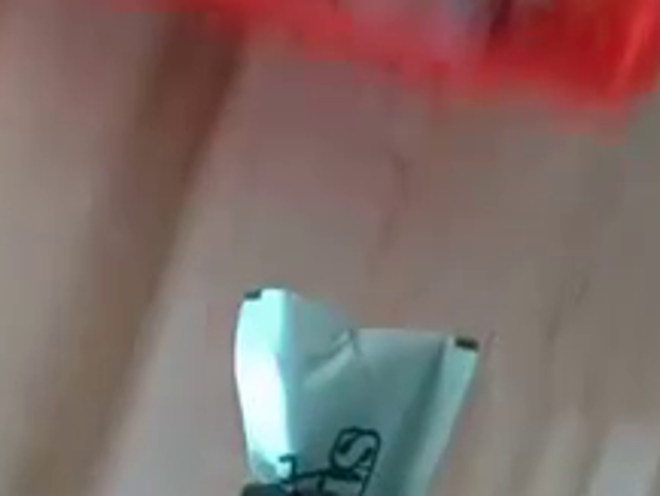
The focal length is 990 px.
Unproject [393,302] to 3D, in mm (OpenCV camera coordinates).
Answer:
(10, 9, 164)

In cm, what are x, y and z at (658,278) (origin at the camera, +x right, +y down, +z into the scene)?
(5.2, 0.5, 16.6)

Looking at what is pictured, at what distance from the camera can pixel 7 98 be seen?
0.536 feet

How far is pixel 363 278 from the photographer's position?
0.164 m

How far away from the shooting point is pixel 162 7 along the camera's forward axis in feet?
0.543

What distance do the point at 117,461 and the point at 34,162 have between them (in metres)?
0.052

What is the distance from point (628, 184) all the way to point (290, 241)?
5.5cm

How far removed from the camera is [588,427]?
0.163 metres

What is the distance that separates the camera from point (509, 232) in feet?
0.543

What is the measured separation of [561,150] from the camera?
167 millimetres

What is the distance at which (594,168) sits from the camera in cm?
16.7

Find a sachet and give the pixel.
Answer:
(348, 412)

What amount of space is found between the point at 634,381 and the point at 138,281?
82mm

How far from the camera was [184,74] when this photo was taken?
165 mm
